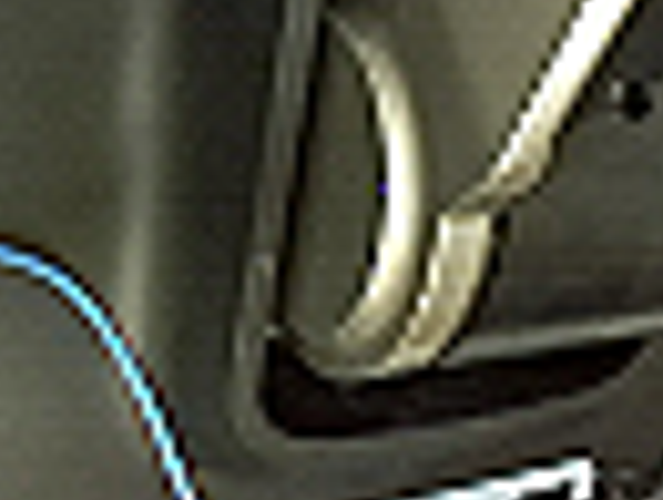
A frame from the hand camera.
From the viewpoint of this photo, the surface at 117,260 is 29.7 cm away.
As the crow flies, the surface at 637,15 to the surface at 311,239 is 11.5 cm.
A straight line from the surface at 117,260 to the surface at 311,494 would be 13.3 cm long.
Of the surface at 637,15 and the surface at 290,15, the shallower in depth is the surface at 637,15.
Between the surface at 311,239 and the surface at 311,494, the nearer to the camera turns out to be the surface at 311,239.
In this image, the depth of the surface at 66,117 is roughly 27.6 cm.
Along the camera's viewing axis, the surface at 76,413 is 30.5 cm out.
